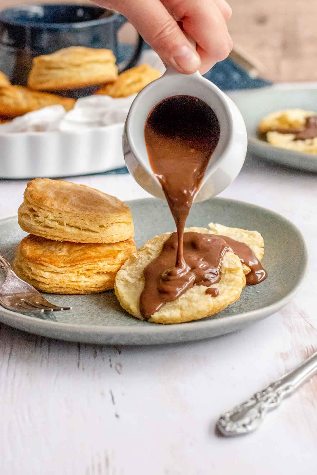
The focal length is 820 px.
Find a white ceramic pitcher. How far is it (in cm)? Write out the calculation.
Position in the image: (222, 151)
Opposite edges: (129, 111), (245, 155)
Size in the image = √((245 − 129)² + (155 − 111)²) = 124 px
Physical size ≈ 6.8 cm
Distance = focal length × physical size ÷ size in the image = 820 × 6.8 ÷ 124 = 45.0 cm
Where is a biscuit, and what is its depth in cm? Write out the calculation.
Position in the image: (186, 301)
Opposite edges: (115, 283), (241, 291)
Size in the image = √((241 − 115)² + (291 − 283)²) = 126 px
Physical size ≈ 6.7 cm
Distance = focal length × physical size ÷ size in the image = 820 × 6.7 ÷ 126 = 43.6 cm
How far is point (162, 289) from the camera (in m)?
0.43
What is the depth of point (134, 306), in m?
0.43
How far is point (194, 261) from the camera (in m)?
0.44
